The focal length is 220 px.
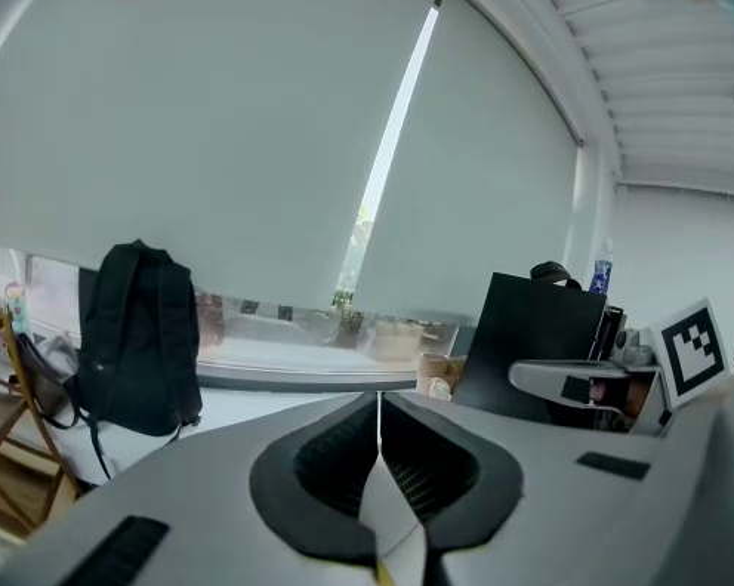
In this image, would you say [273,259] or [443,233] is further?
[443,233]

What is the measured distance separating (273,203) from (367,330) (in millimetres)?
738

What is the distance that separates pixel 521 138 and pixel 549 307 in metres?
1.106

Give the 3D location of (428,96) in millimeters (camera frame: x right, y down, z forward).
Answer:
(237, -775, 679)

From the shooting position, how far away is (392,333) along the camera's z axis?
3.887 feet

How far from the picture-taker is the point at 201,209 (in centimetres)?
52.6

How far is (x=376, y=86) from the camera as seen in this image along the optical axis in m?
0.610

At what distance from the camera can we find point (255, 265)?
64.3cm

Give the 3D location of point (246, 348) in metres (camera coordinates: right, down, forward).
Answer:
(-0.524, 0.245, 0.900)

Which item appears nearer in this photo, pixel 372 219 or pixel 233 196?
pixel 233 196

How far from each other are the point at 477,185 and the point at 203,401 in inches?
54.29

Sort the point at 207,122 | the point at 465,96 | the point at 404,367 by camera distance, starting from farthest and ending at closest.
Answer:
the point at 404,367, the point at 465,96, the point at 207,122

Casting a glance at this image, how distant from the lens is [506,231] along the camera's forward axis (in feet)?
3.434

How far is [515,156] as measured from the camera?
0.959 m

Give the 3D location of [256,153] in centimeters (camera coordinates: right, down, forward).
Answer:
(-32.4, -40.1, 54.3)

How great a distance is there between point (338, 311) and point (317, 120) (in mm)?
666

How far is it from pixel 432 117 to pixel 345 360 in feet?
3.812

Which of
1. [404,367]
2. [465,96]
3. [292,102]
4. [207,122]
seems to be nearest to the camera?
[207,122]

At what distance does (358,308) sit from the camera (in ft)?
2.565

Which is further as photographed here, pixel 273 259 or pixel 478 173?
pixel 478 173

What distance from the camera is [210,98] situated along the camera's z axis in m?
0.431

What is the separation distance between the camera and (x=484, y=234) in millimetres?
971

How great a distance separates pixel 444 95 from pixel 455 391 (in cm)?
118.8
